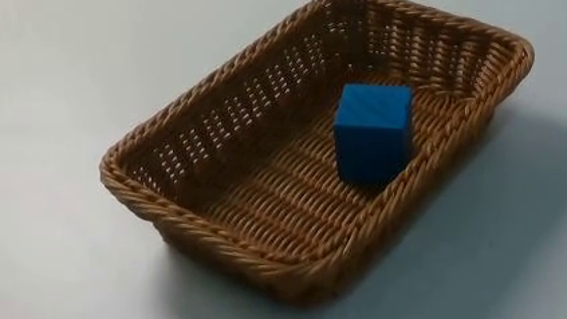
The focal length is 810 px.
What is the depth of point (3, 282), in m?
0.561
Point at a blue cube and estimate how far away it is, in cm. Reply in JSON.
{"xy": [374, 130], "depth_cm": 56.6}
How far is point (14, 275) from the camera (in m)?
0.566
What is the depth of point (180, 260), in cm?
56.6
